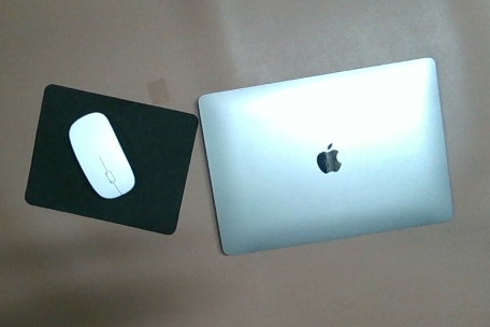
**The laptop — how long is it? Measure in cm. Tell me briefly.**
Roughly 30.1 cm.

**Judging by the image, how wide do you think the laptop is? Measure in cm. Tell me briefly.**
Just about 20.8 cm.

